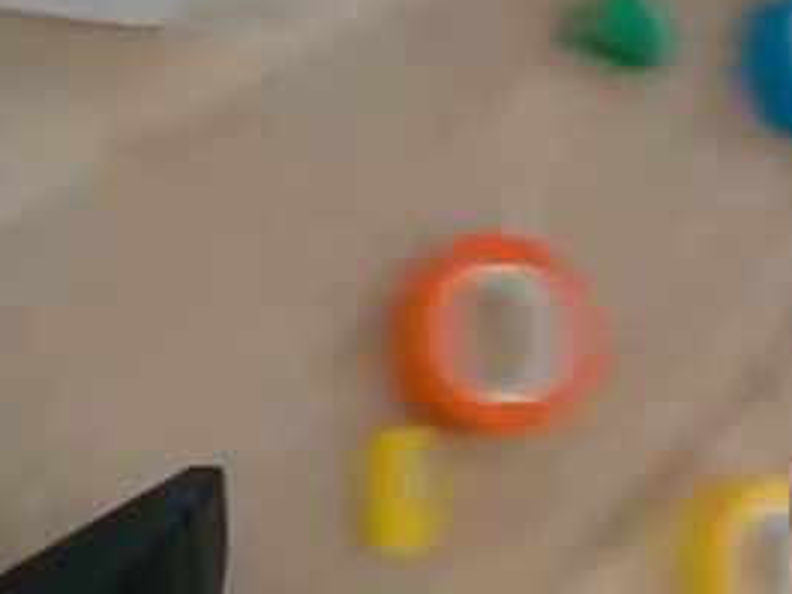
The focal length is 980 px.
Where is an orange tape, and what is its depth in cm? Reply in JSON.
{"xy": [508, 262], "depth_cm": 30.5}
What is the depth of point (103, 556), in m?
0.081
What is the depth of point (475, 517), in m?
0.316
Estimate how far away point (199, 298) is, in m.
0.282
